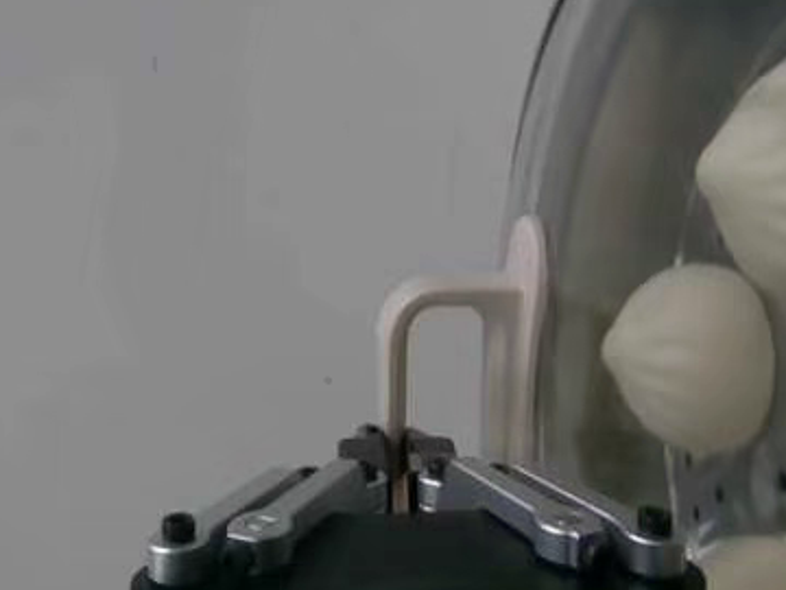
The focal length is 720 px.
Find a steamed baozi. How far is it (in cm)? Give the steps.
Pixel: (691, 357)
Edges: (646, 281), (751, 437)
Size in pixels = sqrt((751 - 646)^2 + (437 - 281)^2) = 188 px
Physical size: about 7.1 cm
Distance from the camera = focal length * physical size / size in pixels = 720 * 7.1 / 188 = 27.2 cm
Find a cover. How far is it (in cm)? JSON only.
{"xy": [741, 217], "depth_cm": 22.5}
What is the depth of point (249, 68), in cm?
51.3
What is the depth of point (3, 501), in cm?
55.0
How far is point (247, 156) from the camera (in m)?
0.520
